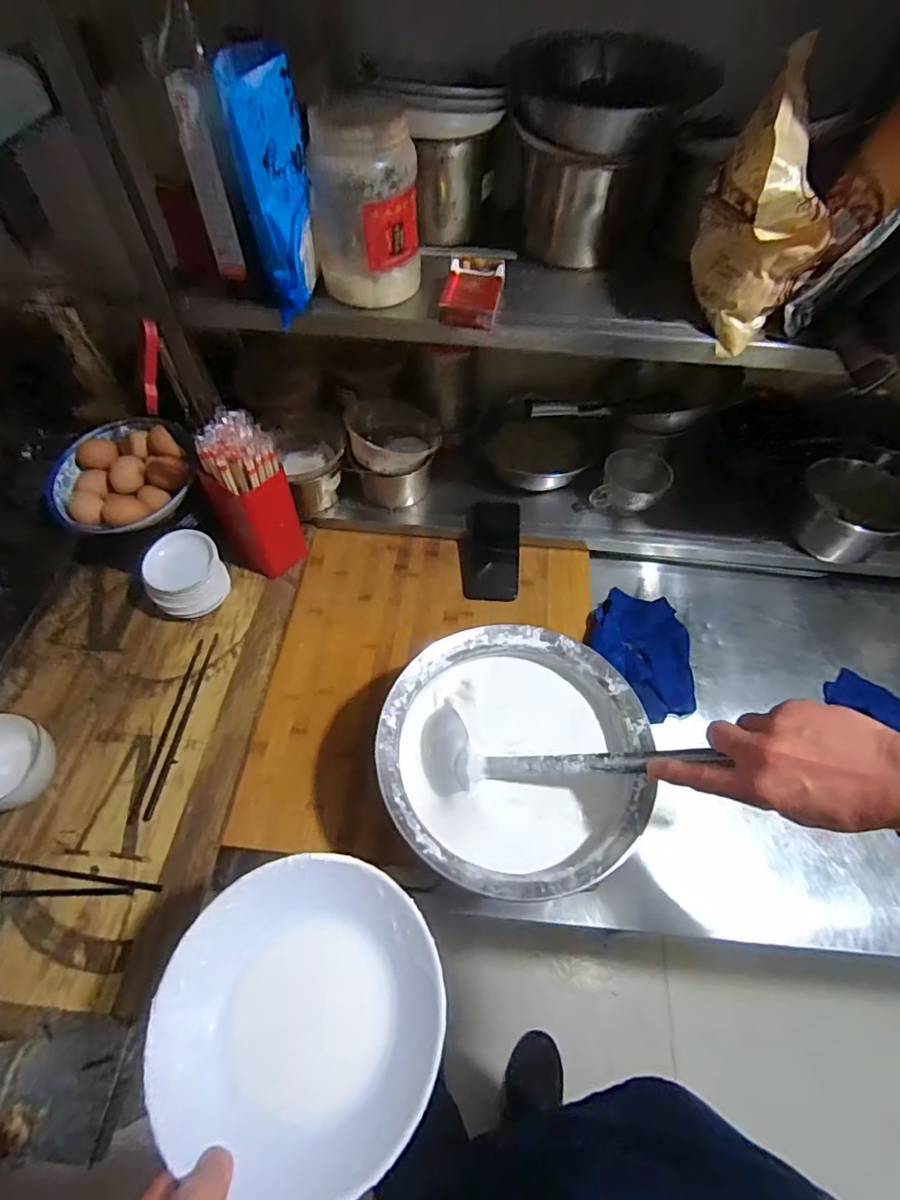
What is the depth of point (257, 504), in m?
0.668
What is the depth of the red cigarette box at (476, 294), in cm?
55.3
